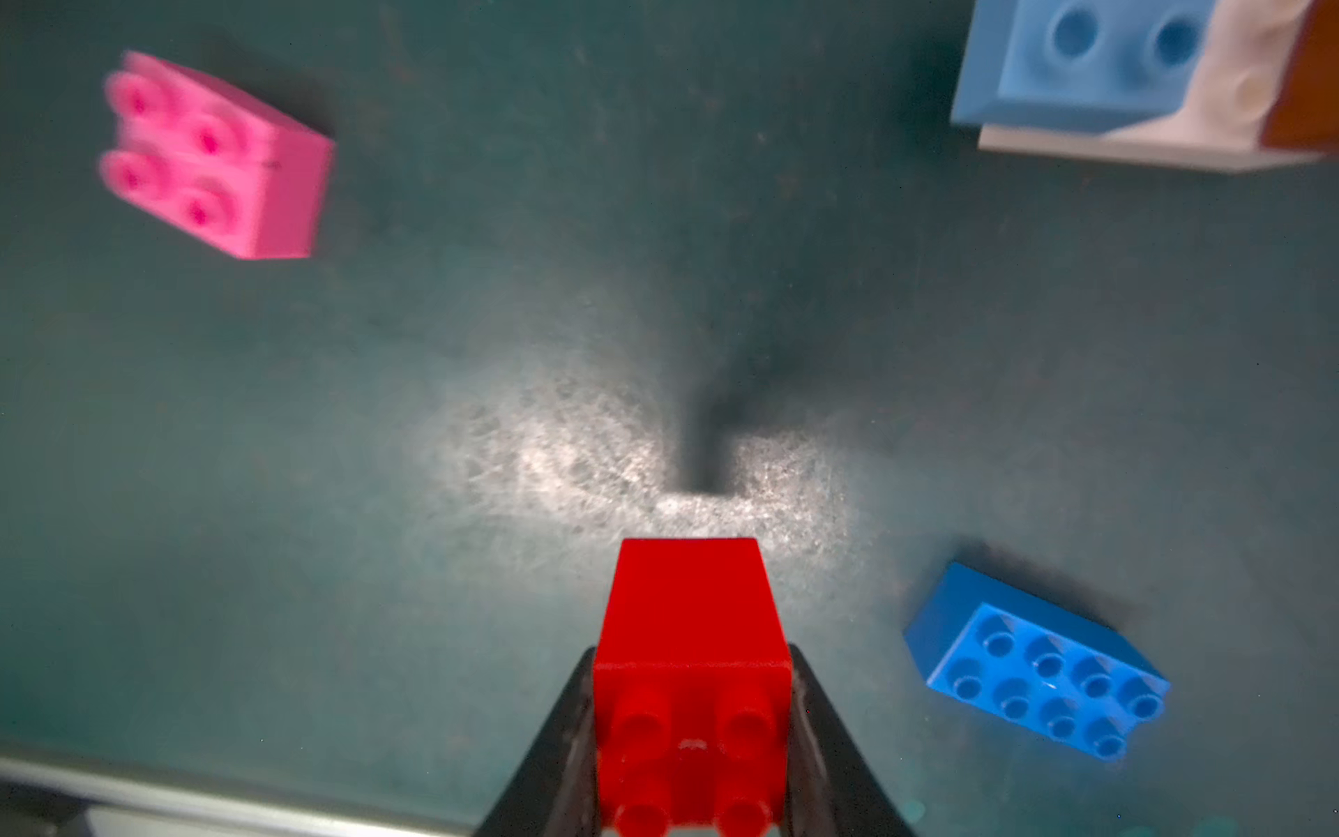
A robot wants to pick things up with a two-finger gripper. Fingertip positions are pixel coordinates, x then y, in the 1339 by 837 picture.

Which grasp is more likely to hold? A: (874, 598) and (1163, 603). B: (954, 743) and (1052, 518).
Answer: B

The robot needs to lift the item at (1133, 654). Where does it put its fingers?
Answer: [[973, 711], [1075, 578]]

